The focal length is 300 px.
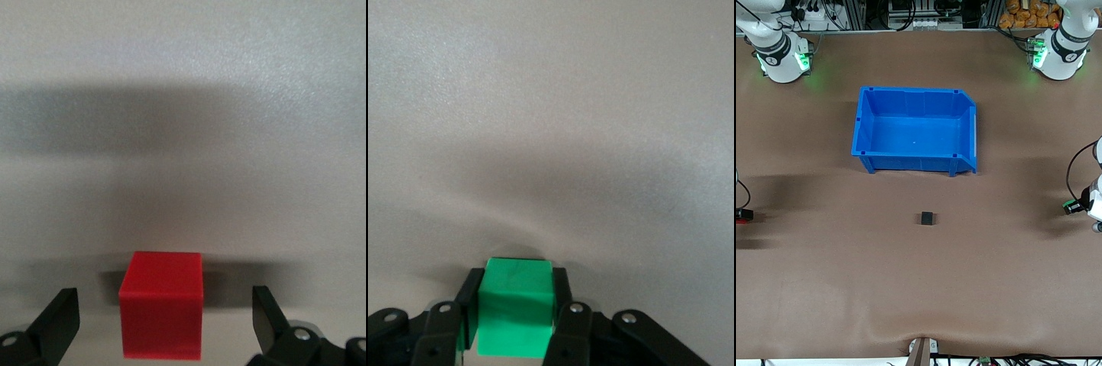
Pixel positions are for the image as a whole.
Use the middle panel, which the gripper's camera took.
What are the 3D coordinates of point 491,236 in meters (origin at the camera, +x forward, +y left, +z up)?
(0.150, 0.030, -0.028)

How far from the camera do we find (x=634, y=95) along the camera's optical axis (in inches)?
5.60

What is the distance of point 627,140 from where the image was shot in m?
0.15

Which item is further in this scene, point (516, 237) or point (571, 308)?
point (516, 237)

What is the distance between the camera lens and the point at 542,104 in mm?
140

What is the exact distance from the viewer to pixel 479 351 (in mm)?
126

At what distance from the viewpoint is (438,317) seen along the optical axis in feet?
0.35

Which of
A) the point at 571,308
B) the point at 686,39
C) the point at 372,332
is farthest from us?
the point at 686,39

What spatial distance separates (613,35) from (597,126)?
0.138 ft

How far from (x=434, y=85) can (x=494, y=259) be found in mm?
90

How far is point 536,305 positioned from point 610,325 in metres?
0.03

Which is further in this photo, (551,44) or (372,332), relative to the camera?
(551,44)

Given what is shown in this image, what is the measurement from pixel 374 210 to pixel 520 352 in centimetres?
9.8

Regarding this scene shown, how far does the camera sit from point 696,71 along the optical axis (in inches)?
5.60

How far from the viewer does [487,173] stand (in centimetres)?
14.4

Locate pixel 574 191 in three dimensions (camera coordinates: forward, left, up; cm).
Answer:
(14.8, -1.1, -0.4)

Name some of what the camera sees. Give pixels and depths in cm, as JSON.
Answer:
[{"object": "green cube", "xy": [513, 317], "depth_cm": 12.5}]

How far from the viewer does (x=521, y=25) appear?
13.5 centimetres
